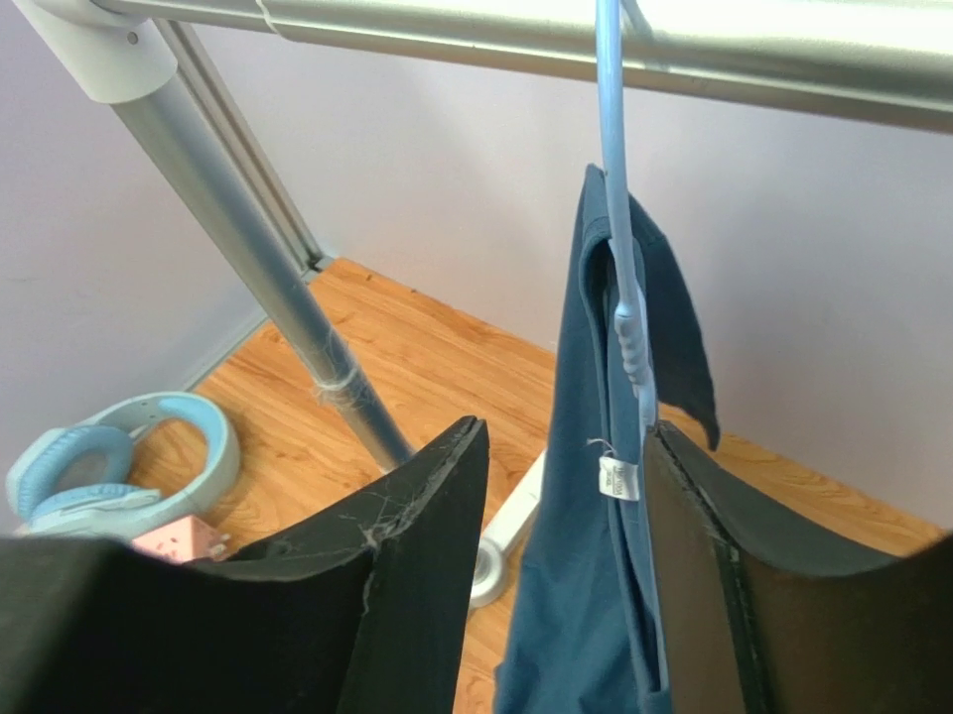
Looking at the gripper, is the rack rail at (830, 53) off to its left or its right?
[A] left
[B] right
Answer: B
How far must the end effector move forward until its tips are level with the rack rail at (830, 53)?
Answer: 8mm
